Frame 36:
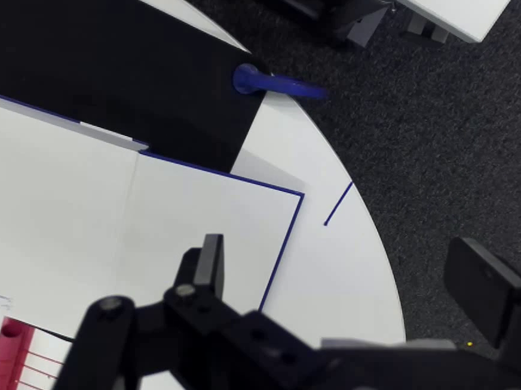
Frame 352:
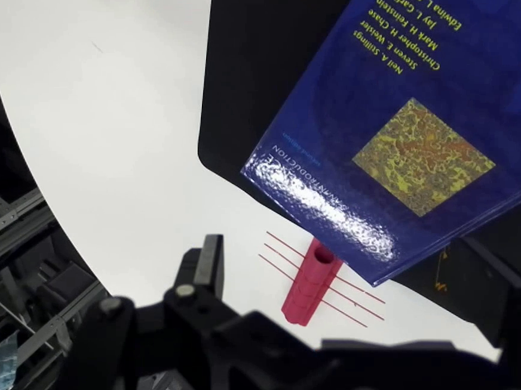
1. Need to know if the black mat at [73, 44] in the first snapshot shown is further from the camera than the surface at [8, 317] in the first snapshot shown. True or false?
False
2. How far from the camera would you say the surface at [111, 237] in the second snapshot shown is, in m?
About 0.792m
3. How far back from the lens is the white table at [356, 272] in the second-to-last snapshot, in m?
About 0.474m
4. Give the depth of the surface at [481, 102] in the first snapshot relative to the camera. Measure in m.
About 1.098m
